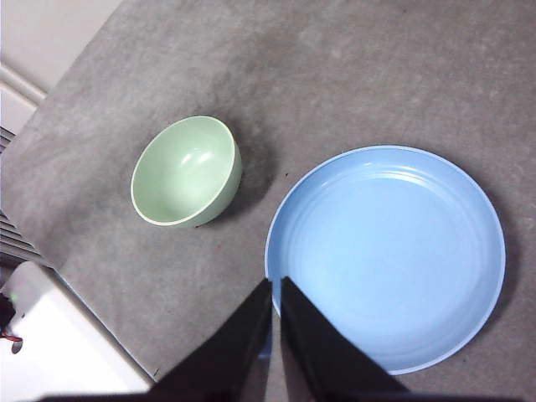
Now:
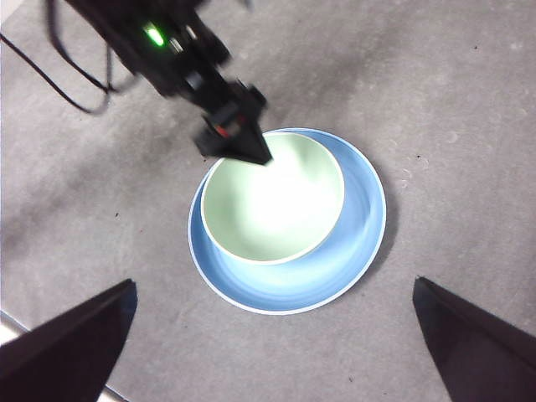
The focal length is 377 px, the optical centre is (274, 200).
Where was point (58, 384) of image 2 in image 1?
on the gripper
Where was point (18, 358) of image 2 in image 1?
on the gripper
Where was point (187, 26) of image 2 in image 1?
moved
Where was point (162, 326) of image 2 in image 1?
hidden
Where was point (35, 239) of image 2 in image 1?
[123, 243]
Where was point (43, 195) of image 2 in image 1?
hidden
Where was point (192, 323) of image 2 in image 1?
hidden
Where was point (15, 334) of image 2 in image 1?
[100, 336]
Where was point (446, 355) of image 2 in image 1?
on the gripper
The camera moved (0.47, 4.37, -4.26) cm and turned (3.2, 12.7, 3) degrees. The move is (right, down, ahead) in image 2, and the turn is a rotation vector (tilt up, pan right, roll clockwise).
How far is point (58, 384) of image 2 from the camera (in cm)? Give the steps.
In image 1: it moves with the camera, so can't triangulate
Estimated depth: about 8.6 cm
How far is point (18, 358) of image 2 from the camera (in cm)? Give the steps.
In image 1: it moves with the camera, so can't triangulate
Estimated depth: about 7.7 cm
